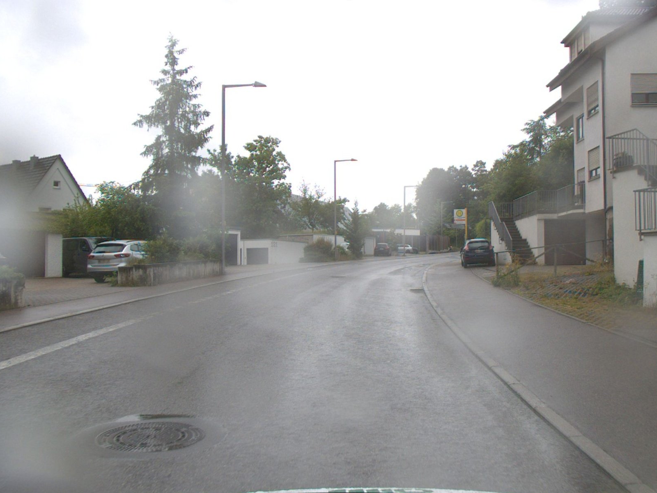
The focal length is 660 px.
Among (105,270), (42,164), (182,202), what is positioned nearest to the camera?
(105,270)

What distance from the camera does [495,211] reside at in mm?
37990

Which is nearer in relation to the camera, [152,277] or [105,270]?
[152,277]

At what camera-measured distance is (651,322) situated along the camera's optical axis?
12.0m

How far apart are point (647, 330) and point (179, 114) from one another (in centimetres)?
2497

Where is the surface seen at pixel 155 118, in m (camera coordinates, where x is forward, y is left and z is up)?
(31.57, 8.17, 5.77)

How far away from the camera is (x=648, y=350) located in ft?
29.2

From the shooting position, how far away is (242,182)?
66088mm

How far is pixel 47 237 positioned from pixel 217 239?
8.41 metres

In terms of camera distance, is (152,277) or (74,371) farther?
(152,277)

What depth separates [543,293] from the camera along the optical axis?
17656 mm

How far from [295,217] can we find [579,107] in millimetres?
38868

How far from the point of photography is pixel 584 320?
40.5 feet

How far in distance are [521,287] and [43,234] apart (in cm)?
2238

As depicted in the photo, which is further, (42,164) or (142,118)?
(42,164)

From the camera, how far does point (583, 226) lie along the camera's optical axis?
3390 centimetres

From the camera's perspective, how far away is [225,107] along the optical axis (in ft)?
98.8

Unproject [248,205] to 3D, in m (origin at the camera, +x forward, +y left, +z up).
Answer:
(64.62, 7.77, 3.83)

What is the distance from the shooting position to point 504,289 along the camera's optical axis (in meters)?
20.7

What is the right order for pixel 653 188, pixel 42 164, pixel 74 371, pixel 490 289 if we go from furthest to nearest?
pixel 42 164 > pixel 490 289 > pixel 653 188 > pixel 74 371

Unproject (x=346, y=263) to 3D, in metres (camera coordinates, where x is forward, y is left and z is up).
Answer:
(50.78, -1.36, -1.25)

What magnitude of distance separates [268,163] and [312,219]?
29.3ft

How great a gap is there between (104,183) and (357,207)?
32.2 m
